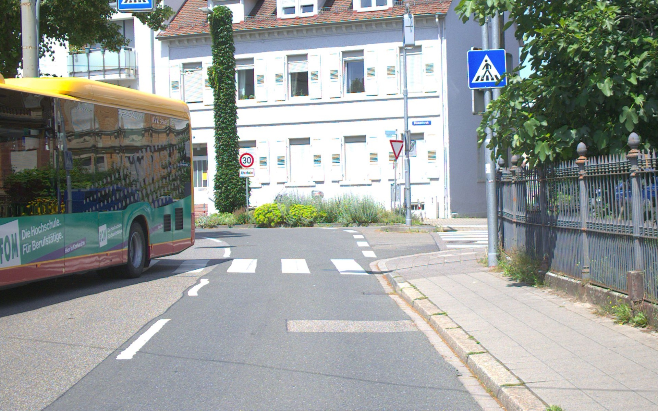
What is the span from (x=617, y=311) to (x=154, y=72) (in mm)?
43828

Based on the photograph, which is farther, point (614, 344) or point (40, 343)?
point (40, 343)

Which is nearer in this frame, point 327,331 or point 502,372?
point 502,372

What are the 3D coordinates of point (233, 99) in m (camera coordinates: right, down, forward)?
(-3.69, -3.98, 46.39)

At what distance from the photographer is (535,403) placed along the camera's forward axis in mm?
7732

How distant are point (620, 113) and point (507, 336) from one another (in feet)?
15.6

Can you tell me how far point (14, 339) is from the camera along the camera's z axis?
11.5 metres

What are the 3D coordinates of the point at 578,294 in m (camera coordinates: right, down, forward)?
(2.88, 1.06, 13.41)

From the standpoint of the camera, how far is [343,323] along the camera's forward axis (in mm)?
12807

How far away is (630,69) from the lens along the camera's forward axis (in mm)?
13040

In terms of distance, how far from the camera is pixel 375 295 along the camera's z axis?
55.8 feet

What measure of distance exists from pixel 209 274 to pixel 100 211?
300 cm

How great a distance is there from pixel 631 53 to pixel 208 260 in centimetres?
1221

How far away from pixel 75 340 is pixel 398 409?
465 centimetres

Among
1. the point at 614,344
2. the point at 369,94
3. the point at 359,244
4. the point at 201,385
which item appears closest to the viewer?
the point at 201,385

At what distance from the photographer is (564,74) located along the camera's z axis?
1449 centimetres

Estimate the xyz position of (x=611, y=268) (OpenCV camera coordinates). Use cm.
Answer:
(294, 68, 1209)

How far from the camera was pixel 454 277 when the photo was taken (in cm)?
1761

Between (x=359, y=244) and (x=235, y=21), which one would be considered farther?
(x=235, y=21)

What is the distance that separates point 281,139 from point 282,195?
243 cm

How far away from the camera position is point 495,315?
493 inches

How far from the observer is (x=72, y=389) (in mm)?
8626

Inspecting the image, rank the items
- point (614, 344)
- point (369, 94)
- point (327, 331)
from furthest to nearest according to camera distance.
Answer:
point (369, 94)
point (327, 331)
point (614, 344)
